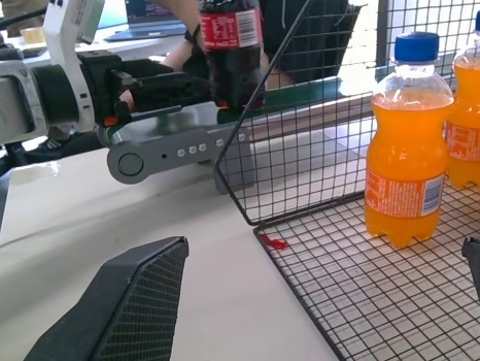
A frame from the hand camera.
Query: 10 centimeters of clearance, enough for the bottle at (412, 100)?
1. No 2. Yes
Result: 2
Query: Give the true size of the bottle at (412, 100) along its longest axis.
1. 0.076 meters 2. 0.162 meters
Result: 2
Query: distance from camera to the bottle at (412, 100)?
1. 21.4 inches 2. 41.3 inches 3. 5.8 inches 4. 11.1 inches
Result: 4
